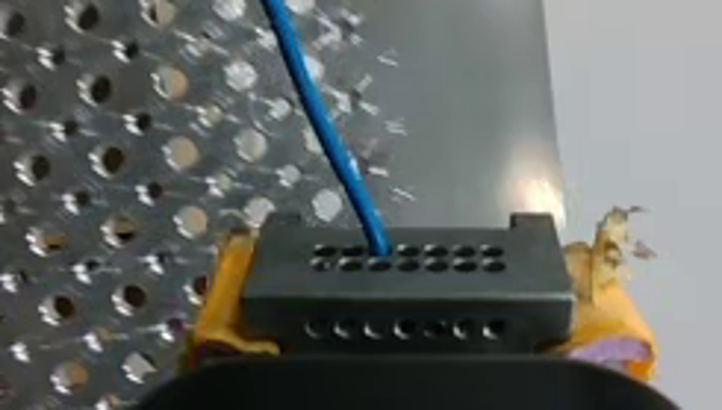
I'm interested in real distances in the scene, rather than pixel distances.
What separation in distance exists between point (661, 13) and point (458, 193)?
0.086 m

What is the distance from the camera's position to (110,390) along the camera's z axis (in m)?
0.266

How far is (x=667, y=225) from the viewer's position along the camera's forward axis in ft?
0.921

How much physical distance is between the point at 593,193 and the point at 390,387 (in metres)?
0.207

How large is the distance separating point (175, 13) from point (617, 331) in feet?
0.600

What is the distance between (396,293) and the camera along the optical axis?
0.115 metres

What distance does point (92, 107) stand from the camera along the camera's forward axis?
0.258m

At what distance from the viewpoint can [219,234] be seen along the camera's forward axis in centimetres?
26.5

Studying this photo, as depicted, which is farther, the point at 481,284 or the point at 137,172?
the point at 137,172

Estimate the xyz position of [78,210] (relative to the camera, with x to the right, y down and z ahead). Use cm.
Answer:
(-8.2, 0.2, 26.0)

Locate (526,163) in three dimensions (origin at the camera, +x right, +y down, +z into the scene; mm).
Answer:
(51, -13, 272)

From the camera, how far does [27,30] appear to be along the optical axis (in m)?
0.256

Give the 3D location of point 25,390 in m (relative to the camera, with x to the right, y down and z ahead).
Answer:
(-0.098, 0.054, 0.264)

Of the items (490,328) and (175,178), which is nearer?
(490,328)

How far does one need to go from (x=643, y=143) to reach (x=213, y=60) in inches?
5.36

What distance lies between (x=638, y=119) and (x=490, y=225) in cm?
5.8

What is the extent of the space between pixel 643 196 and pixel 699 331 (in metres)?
0.049

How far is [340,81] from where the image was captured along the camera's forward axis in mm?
266

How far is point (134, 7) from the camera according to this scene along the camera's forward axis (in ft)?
0.845

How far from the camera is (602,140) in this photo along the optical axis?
0.277 m

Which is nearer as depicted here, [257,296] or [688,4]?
[257,296]
